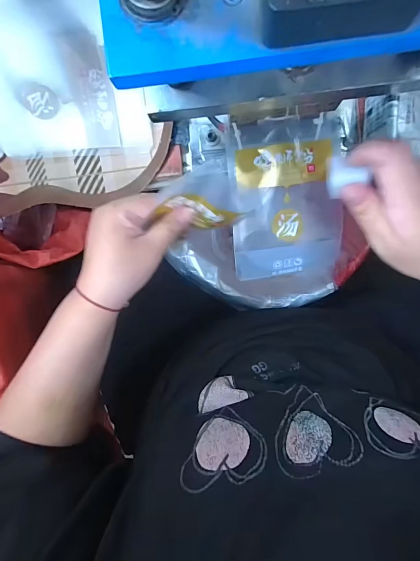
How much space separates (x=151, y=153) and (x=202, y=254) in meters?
0.218

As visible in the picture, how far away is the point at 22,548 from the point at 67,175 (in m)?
0.363

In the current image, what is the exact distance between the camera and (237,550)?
21.3cm

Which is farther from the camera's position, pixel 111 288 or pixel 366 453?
pixel 111 288

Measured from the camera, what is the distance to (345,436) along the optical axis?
10.62 inches

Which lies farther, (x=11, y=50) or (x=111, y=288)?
(x=11, y=50)

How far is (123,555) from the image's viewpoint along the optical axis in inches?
8.78

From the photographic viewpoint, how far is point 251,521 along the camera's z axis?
224 mm

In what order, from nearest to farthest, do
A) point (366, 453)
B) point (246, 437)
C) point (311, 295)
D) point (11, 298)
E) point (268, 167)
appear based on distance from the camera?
point (366, 453), point (246, 437), point (268, 167), point (11, 298), point (311, 295)

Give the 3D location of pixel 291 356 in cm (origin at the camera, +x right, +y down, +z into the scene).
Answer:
(9.0, 8.4, 37.3)

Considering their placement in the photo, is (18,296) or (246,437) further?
(18,296)

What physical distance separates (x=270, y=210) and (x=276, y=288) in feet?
0.855

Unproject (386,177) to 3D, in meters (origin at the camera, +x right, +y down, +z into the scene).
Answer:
(0.130, -0.076, 0.250)

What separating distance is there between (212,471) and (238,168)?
0.914 feet

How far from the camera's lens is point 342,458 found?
0.255m

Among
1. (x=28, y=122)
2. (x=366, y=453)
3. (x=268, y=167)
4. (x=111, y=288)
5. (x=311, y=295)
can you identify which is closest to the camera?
(x=366, y=453)

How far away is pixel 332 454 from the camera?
259mm

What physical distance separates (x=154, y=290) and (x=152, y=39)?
0.472 meters

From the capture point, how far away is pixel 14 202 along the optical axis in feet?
1.409

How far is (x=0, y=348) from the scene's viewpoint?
0.433 m

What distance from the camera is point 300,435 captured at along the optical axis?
277 mm

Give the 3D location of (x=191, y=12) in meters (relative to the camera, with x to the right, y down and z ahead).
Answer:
(-0.009, -0.137, 0.175)

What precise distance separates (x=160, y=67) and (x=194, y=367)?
12.92 inches
